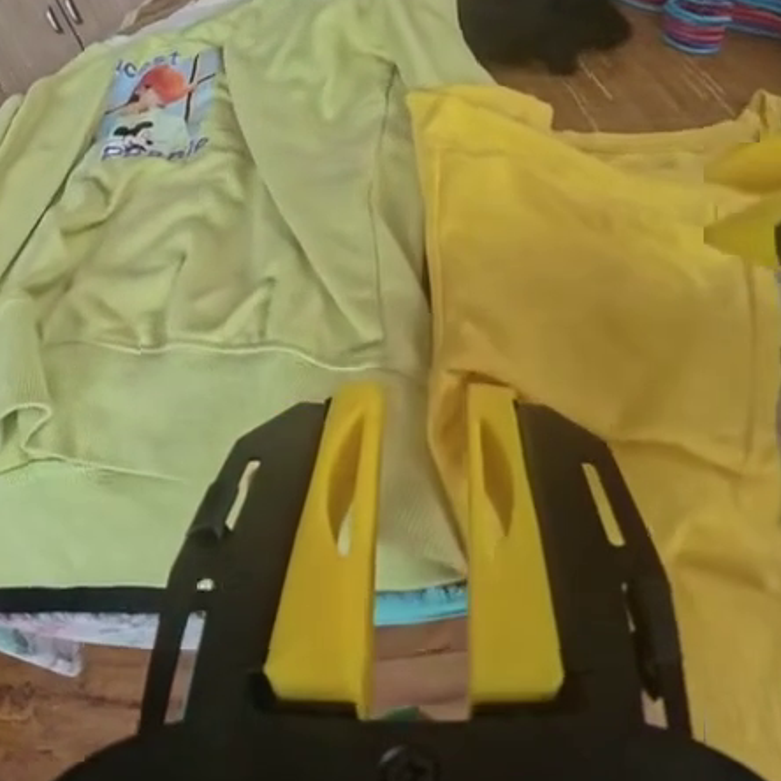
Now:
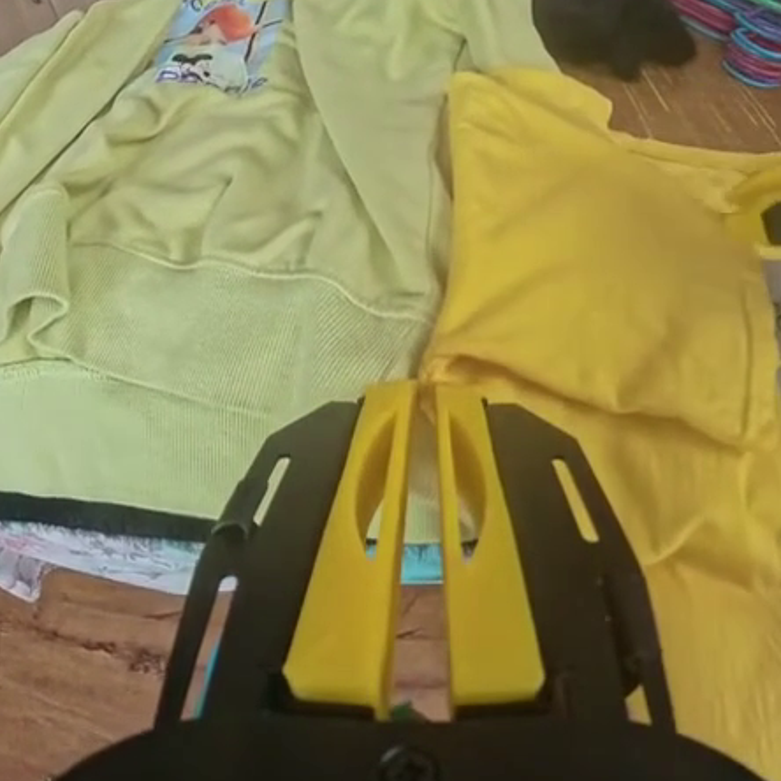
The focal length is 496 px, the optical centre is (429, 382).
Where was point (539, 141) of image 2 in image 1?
[479, 163]
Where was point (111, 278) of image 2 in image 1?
[87, 375]
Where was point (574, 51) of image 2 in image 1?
[508, 54]
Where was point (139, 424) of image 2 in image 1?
[138, 510]
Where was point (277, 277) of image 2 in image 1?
[241, 352]
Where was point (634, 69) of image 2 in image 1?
[570, 61]
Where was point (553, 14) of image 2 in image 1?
[482, 20]
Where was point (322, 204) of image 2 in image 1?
[274, 269]
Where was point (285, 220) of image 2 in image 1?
[242, 291]
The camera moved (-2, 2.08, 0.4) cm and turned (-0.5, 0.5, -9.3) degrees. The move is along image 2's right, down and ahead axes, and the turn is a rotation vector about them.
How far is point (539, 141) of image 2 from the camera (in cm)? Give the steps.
Match in image 1: (479, 163)
Lens distortion: too large to triangulate
Depth ≈ 30.8 cm
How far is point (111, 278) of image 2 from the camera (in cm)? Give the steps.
Match in image 1: (87, 375)
Lens distortion: too large to triangulate
Depth ≈ 26.4 cm
